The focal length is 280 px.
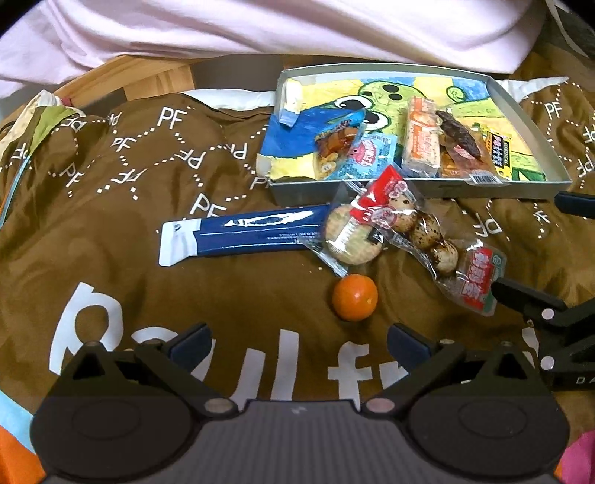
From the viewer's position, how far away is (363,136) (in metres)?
0.29

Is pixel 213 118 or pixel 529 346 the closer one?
pixel 529 346

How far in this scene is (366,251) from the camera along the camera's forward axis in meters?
0.21

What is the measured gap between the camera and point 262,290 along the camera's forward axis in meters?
0.21

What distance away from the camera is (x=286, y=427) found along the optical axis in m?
0.05

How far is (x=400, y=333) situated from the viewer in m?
0.13

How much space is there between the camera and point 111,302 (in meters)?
0.16

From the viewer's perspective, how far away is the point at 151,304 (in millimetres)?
189

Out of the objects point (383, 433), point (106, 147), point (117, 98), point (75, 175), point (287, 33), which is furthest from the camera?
point (117, 98)

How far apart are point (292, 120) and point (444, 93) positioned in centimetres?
25.2

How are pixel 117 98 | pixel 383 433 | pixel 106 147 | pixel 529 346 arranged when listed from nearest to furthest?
pixel 383 433 < pixel 529 346 < pixel 106 147 < pixel 117 98

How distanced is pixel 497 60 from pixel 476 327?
19.52 inches

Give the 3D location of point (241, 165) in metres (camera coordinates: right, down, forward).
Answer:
(-0.070, -0.111, 0.309)

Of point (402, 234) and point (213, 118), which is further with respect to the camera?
point (213, 118)

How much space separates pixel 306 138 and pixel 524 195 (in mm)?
266

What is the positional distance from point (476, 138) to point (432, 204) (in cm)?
11.6

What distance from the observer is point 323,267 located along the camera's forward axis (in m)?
0.22

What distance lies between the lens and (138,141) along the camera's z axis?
0.876ft

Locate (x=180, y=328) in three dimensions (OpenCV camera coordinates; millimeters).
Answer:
(-85, 49, 178)

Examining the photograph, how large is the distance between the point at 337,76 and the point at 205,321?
15.50 inches

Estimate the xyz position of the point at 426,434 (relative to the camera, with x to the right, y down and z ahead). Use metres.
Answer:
(0.025, 0.035, 0.043)

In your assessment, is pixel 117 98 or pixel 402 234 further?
pixel 117 98

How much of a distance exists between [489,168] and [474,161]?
18 millimetres
